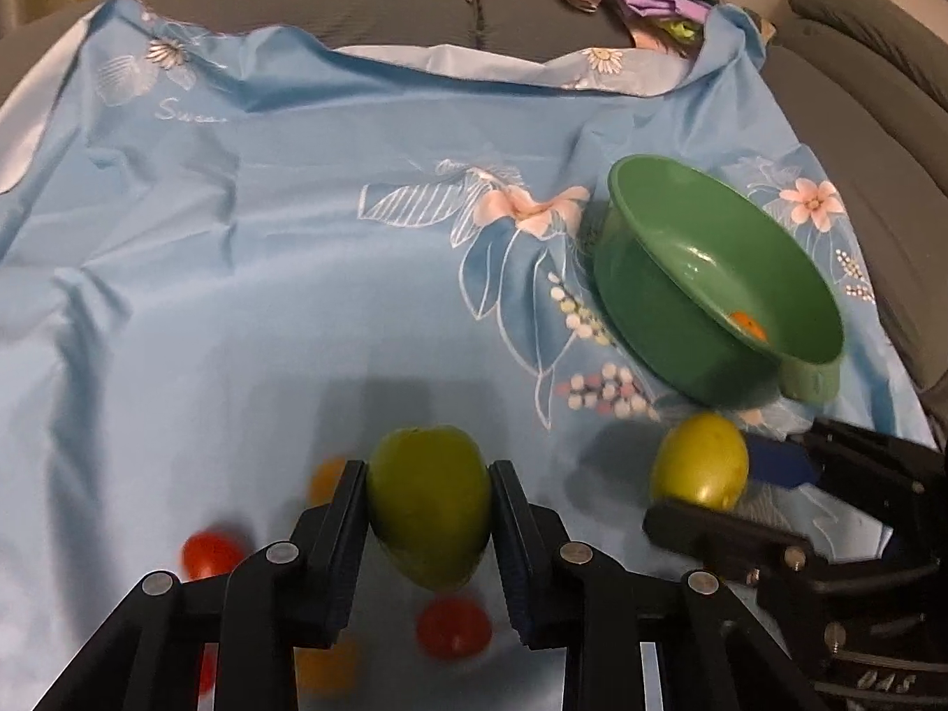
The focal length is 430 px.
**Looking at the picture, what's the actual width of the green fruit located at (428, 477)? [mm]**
Approximately 30mm.

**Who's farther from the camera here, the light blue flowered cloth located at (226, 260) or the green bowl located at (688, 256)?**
The green bowl, by depth.

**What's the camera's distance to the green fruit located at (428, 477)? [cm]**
I'd estimate 9.9cm.

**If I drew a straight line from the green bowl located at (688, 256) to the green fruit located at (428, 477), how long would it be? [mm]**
Around 332mm, point to point.

